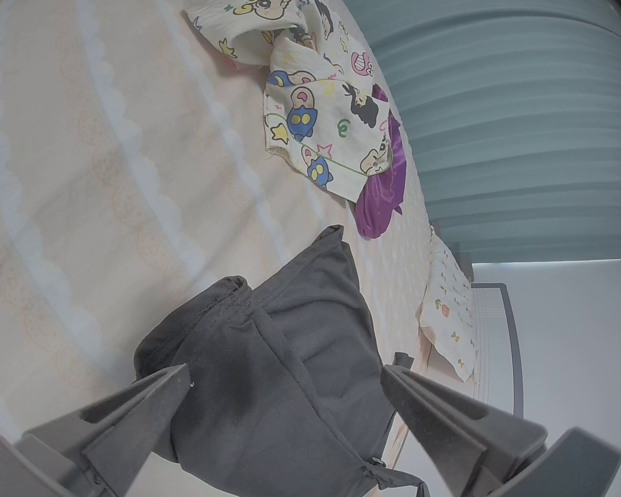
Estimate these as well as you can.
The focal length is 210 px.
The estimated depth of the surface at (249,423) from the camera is 12.6 centimetres.
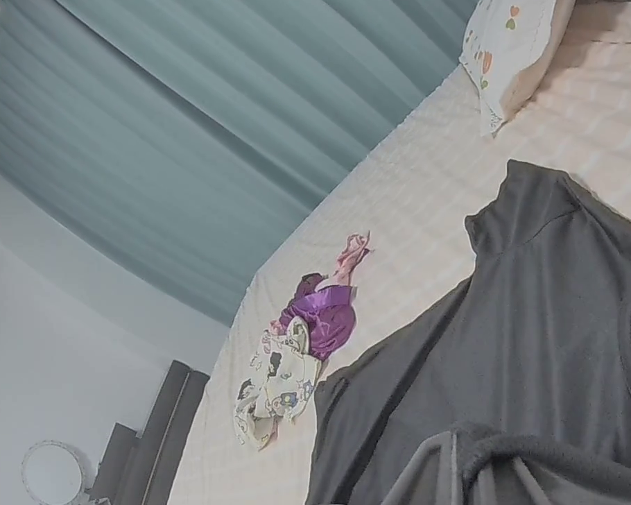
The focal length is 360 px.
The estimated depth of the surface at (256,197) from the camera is 212.8 centimetres.
